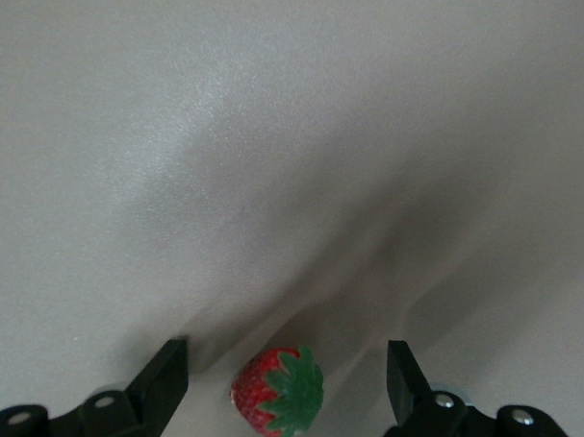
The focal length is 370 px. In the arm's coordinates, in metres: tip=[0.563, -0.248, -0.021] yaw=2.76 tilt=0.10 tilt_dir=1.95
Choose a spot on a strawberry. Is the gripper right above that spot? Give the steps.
Strawberry: at (276, 391)
Spot straight below the gripper: (287, 351)
Gap right in the picture: about -0.003 m
Gap up in the picture: about 0.003 m
Picture right, in the arm's axes = (cos(yaw), sin(yaw)) = (cos(2.76), sin(2.76)) = (-0.928, 0.372)
Picture up, in the arm's axes = (-sin(yaw), cos(yaw)) = (-0.372, -0.928)
Move = gap right * picture right + gap up * picture up = -0.003 * (-0.928, 0.372) + 0.003 * (-0.372, -0.928) = (0.002, -0.004) m
New position = tip + move = (0.563, -0.248) + (0.002, -0.004) = (0.565, -0.252) m
Distance to move = sqrt(0.002^2 + (-0.004)^2) = 0.004 m
Lined up (within 0.02 m)? 0.004 < 0.02, so yes
